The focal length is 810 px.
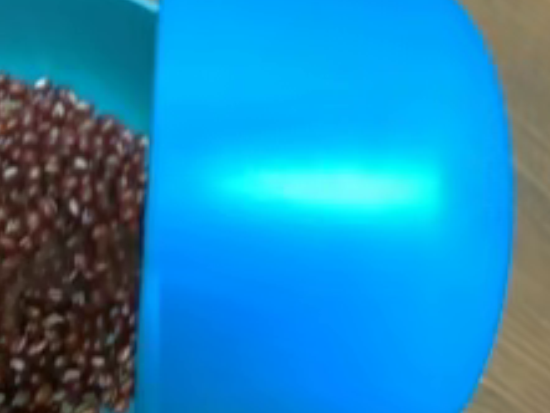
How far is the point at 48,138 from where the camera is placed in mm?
268

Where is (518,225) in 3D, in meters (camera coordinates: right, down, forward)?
(0.112, 0.009, 0.400)

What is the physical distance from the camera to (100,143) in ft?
0.906

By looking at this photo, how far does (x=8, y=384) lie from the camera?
25.3 cm

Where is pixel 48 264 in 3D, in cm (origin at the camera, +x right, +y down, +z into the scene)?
(-7.5, 1.9, 26.1)

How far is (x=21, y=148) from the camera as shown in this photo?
26.3cm

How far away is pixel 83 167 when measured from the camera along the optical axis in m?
0.271

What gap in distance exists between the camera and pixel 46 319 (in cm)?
25.9

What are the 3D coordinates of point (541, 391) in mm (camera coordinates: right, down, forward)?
(119, 84, 388)

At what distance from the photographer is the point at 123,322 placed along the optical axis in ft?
0.891

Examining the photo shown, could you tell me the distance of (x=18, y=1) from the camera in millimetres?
237

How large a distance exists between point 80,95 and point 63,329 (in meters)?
0.081

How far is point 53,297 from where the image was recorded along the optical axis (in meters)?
0.261
